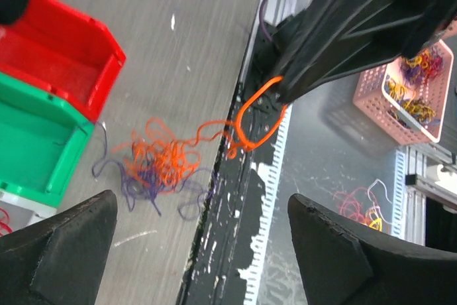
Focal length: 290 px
Which side of the frame should the arm head for if it wants to touch the green bin located at (8, 134): left or right?

left

If only the right half of the picture were blacked out, would the green bin located at (8, 134) be mostly blacked out too?

no

To blur out the part of the red bin located at (58, 51) for privacy, which half of the image can stay sharp, left or right?

right

